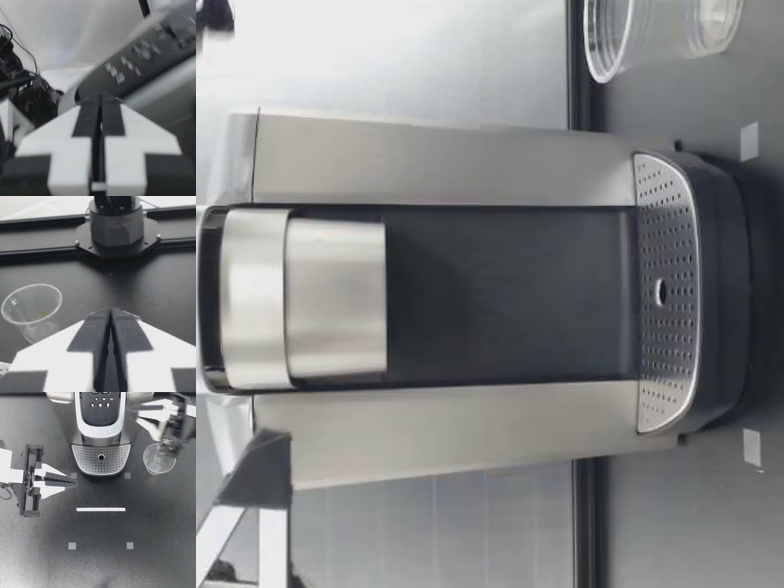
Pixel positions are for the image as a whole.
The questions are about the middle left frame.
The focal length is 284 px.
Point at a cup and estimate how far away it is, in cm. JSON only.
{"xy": [31, 311], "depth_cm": 49.2}
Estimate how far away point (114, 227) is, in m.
0.599
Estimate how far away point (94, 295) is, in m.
0.547
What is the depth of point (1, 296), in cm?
56.5
